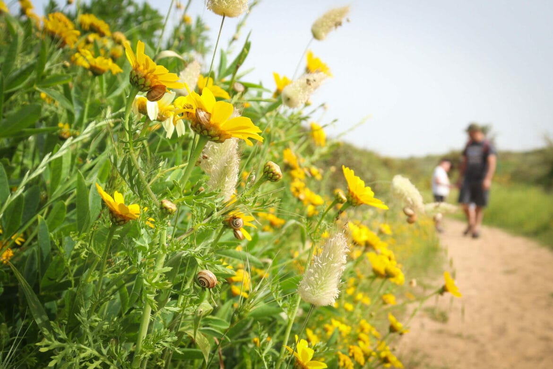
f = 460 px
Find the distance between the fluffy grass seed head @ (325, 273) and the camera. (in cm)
29.8
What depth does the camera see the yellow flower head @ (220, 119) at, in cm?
26.3
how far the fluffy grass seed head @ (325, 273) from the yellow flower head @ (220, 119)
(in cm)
11.9
